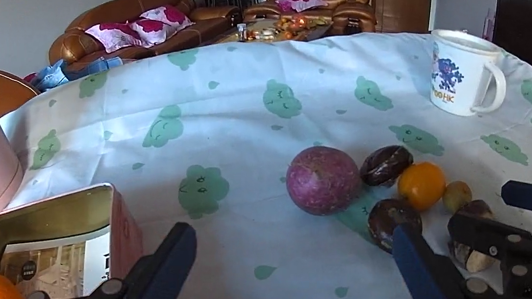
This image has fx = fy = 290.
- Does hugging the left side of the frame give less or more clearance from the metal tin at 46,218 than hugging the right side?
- Less
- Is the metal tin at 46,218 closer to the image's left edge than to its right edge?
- Yes
